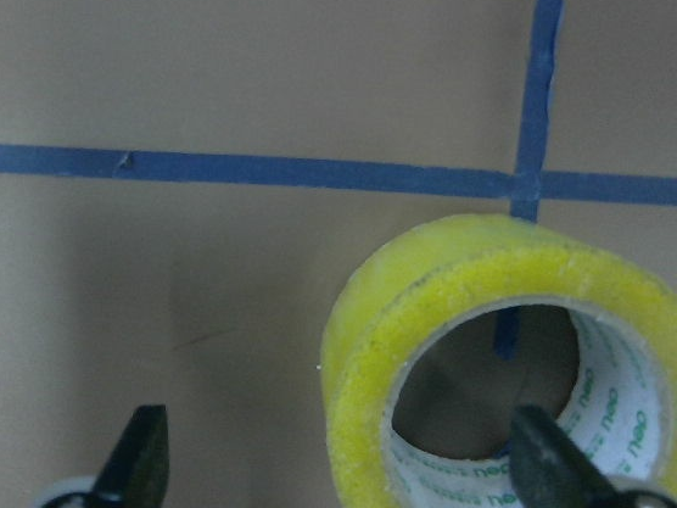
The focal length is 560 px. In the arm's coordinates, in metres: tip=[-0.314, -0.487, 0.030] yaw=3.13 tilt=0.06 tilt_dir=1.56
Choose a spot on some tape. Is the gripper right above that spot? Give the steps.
Tape: at (456, 269)
Spot straight below the gripper: (334, 419)
Gap right in the image ≈ 0.027 m
Gap up in the image ≈ 0.048 m
Image right, in the arm's axes = (cos(yaw), sin(yaw)) = (cos(3.13), sin(3.13)) = (-1.000, 0.012)
Image up, in the arm's axes = (-sin(yaw), cos(yaw)) = (-0.012, -1.000)
Move = gap right × image right + gap up × image up = 0.027 × (-1.000, 0.012) + 0.048 × (-0.012, -1.000) = (-0.028, -0.048) m
New position = tip + move = (-0.314, -0.487) + (-0.028, -0.048) = (-0.342, -0.535) m
Length of the move = √((-0.028)² + (-0.048)²) = 0.056 m
Lined up (within 0.02 m)? 0.056 ≥ 0.02, so no
